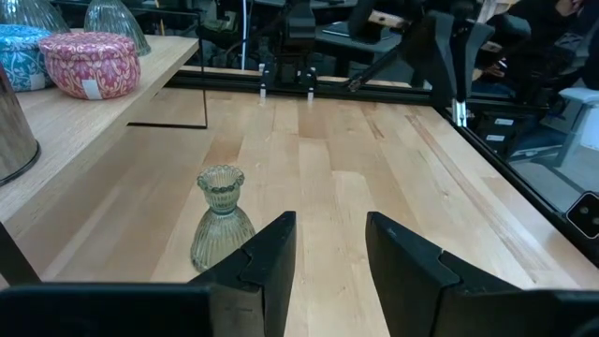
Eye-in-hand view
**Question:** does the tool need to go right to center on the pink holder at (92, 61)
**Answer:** no

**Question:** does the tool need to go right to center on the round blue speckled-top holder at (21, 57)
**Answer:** no

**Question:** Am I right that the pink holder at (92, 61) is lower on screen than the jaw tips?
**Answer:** No.

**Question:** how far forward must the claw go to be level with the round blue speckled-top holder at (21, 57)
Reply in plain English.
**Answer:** To be level with the round blue speckled-top holder at (21, 57), the gripper must still advance 0.141 metres.

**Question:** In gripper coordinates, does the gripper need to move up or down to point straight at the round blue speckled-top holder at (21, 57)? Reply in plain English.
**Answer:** To aim directly at the round blue speckled-top holder at (21, 57), the end effector must shift, in its own frame, up.

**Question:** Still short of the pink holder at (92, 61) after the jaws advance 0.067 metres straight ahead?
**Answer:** yes

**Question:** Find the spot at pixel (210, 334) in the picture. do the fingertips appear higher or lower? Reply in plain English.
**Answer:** The fingertips are higher in the picture.

